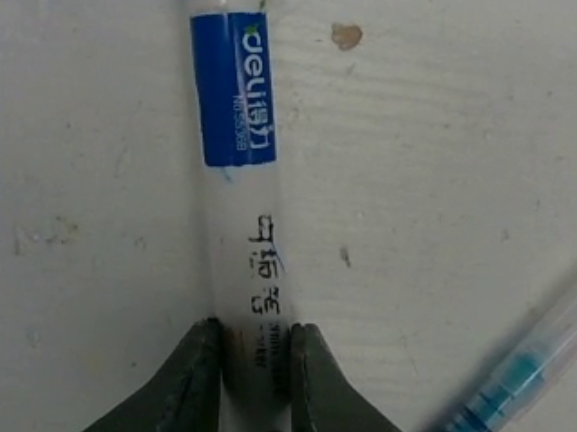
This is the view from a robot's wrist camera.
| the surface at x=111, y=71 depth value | 13.7 centimeters |
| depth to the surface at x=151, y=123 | 14.0 centimeters |
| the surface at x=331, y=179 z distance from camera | 15.1 centimeters |
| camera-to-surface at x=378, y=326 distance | 16.0 centimeters |
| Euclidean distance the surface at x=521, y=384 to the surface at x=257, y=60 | 9.6 centimeters |
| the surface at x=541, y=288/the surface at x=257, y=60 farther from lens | the surface at x=541, y=288 |
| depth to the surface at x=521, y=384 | 16.2 centimeters |
